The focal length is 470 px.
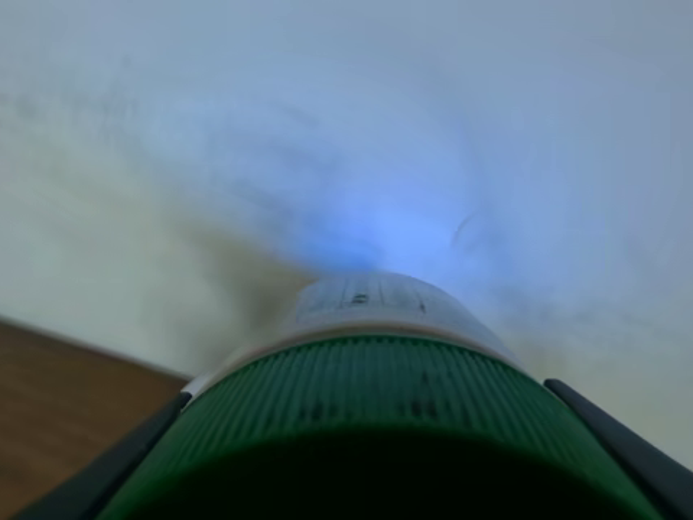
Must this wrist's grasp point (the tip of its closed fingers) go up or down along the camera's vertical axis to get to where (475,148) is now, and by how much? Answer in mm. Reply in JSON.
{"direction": "up", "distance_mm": 71}

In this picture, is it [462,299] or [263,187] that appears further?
[462,299]

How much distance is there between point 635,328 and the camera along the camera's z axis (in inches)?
7.40

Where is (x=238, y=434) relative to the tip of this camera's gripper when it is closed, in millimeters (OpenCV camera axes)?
(-16, -12, -35)

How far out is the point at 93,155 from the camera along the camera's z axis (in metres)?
0.164

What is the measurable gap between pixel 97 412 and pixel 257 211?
151 millimetres

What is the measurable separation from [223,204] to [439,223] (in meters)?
0.079

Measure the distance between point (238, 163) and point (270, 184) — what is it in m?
0.013

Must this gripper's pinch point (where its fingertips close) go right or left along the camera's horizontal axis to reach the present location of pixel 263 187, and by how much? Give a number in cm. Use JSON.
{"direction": "left", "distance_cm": 3.2}

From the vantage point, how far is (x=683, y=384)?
0.202 metres

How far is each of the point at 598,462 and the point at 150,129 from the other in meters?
0.154

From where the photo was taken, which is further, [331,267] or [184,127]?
[331,267]

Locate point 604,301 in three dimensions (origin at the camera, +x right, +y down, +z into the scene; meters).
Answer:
(0.103, 0.016, 0.182)

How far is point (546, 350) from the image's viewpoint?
201 mm

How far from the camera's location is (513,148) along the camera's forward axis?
150 mm

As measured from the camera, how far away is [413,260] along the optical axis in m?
0.184

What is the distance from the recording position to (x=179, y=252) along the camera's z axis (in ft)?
0.612

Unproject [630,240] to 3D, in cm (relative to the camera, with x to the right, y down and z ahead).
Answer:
(10.3, -0.7, 16.6)

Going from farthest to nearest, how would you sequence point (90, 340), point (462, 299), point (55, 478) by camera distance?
point (90, 340) > point (55, 478) > point (462, 299)

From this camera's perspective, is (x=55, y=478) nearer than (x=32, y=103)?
No

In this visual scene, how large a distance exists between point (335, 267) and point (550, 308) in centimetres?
8.9

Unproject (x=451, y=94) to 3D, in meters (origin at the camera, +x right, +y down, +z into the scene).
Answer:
(0.032, -0.051, 0.142)

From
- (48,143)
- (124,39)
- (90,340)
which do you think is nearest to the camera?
(124,39)

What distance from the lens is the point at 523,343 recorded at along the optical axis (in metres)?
0.201

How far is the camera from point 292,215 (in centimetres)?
17.4

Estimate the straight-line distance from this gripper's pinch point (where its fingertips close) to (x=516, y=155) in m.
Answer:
0.104
